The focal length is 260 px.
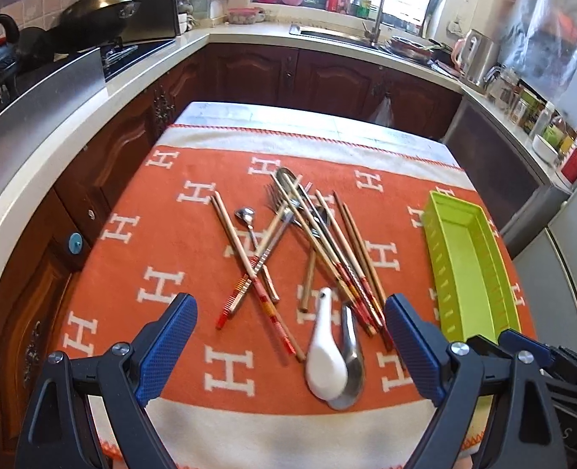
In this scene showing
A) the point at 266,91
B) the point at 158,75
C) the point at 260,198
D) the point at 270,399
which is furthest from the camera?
the point at 266,91

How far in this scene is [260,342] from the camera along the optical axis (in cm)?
28.0

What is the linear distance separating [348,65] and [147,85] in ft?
2.827

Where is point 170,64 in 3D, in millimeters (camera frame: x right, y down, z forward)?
(-389, -548, 655)

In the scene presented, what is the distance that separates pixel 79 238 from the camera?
40.3cm

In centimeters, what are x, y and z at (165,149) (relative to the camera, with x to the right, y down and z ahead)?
(-24.9, -16.8, 46.7)

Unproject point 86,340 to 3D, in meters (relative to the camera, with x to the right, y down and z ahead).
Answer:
(-0.251, 0.136, 0.233)

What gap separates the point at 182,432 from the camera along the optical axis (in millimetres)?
200

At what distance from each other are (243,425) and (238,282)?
17.5 cm

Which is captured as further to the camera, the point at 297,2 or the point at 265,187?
the point at 297,2

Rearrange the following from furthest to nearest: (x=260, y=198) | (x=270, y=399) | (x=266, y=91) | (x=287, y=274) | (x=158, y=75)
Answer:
1. (x=266, y=91)
2. (x=158, y=75)
3. (x=260, y=198)
4. (x=287, y=274)
5. (x=270, y=399)

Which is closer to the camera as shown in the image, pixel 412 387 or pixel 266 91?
pixel 412 387

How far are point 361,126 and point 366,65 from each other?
598 millimetres

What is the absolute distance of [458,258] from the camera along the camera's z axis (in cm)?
39.3

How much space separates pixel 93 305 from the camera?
0.263 meters

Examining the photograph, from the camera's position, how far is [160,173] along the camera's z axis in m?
0.422

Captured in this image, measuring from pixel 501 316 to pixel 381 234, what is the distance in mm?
256

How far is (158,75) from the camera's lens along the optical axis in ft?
1.961

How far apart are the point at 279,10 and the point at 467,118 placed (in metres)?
1.351

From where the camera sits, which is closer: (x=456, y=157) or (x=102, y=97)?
(x=102, y=97)

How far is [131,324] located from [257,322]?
157 millimetres

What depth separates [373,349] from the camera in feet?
0.942

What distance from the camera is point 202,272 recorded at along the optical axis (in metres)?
0.322
